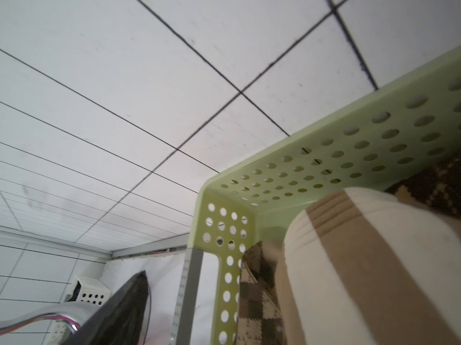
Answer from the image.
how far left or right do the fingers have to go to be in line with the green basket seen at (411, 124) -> Looks like 10.0 cm to the right.
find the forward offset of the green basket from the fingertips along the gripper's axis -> 4.1 cm from the fingertips.
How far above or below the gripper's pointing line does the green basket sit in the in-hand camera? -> Roughly 6.3 cm up.
